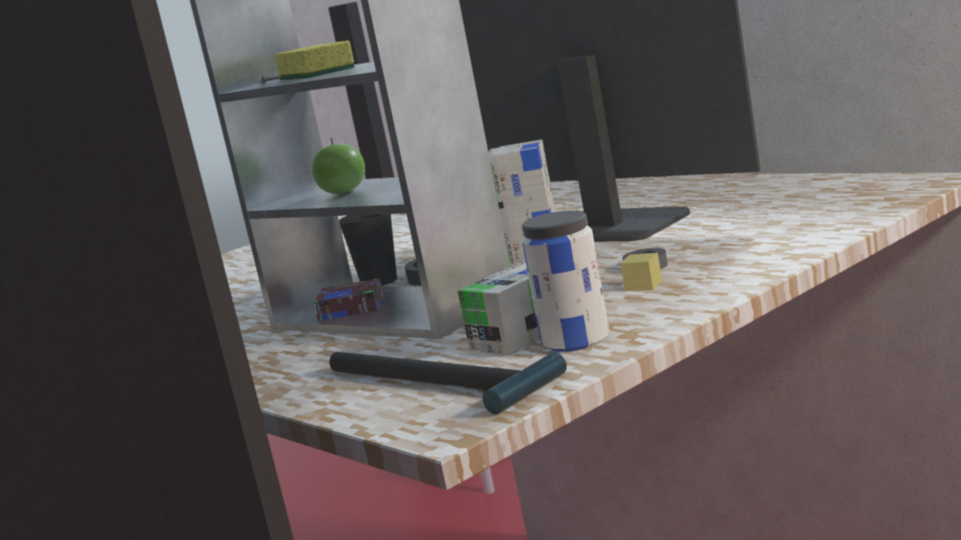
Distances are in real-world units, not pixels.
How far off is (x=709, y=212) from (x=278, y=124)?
27.30 inches

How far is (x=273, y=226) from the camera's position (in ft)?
5.492

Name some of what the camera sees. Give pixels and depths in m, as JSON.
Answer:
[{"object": "sponge", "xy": [314, 61], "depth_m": 1.551}, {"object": "cup", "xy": [371, 246], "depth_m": 1.791}]

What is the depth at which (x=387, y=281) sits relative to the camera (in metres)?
1.816

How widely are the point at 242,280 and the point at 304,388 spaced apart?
0.706 metres

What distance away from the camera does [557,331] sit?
4.359 feet

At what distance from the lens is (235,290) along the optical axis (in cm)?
198.3

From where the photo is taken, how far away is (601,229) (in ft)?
6.092

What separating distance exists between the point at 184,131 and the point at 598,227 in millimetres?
1060

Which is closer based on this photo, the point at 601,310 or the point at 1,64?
the point at 1,64

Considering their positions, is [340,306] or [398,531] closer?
[340,306]

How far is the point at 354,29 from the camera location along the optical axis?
407.7 cm

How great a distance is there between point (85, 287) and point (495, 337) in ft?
1.568

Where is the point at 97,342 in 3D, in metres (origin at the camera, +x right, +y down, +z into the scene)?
(-0.369, 0.070, 1.126)

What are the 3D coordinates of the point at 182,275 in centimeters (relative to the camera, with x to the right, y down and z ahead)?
(-24.0, 0.5, 94.0)

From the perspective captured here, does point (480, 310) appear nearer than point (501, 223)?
Yes

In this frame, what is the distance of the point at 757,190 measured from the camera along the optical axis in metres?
1.950

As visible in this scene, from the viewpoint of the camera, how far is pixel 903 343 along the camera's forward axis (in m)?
1.968
